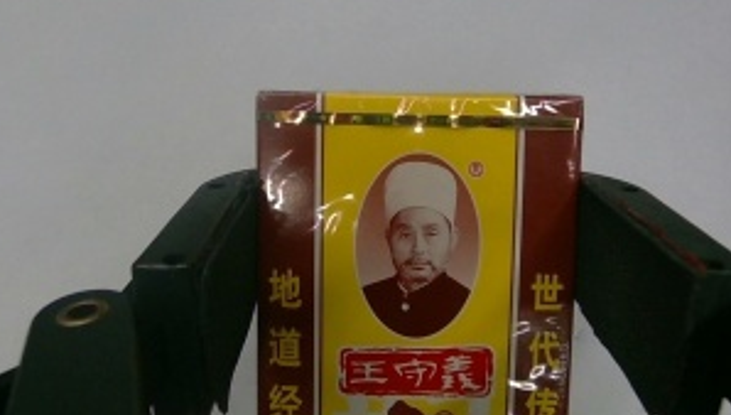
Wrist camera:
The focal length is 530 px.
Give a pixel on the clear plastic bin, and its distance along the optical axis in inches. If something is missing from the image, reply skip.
skip
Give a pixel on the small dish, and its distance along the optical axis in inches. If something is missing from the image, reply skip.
skip
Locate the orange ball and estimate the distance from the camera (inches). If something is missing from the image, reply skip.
skip
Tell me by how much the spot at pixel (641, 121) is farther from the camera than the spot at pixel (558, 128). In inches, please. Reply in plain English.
The spot at pixel (641, 121) is farther from the camera than the spot at pixel (558, 128) by 3.7 inches.
